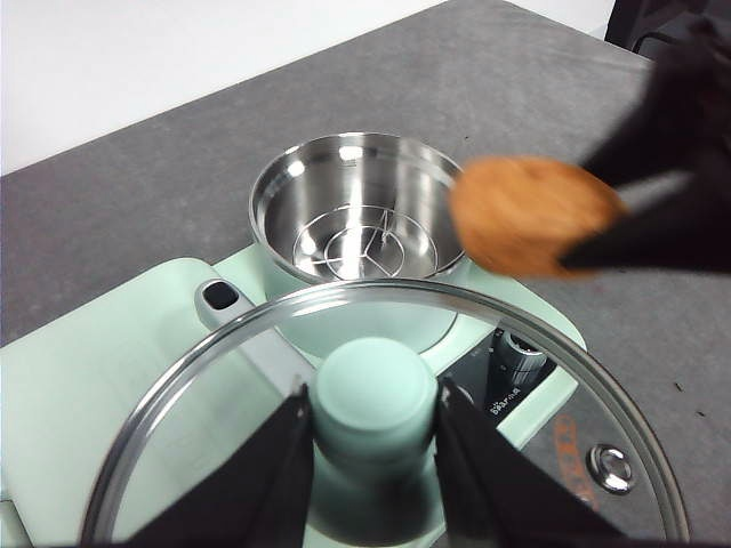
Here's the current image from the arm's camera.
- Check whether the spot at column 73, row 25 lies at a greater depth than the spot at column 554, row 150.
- No.
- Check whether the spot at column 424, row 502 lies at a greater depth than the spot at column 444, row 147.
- No.
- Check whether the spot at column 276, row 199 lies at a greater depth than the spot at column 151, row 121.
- No.
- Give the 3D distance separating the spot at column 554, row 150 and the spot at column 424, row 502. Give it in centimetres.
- Around 59.5 centimeters.
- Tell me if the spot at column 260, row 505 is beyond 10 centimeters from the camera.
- No.
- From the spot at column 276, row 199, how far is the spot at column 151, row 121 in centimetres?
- Around 37.3 centimeters.
